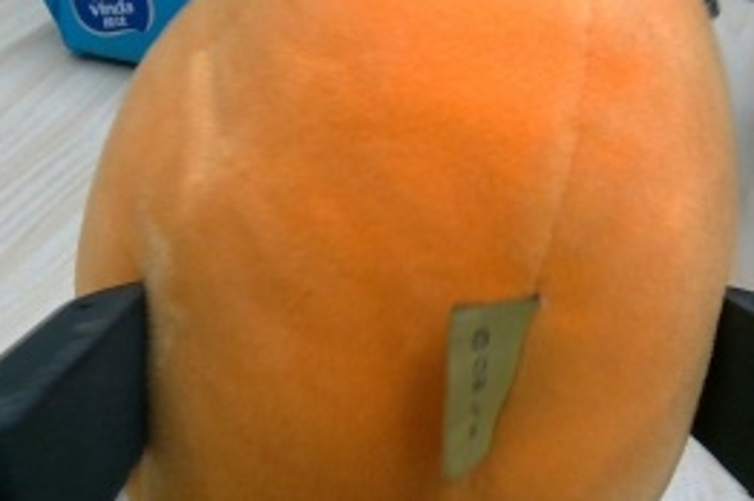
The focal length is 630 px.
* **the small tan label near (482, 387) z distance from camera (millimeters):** 65
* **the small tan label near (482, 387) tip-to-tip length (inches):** 0.7
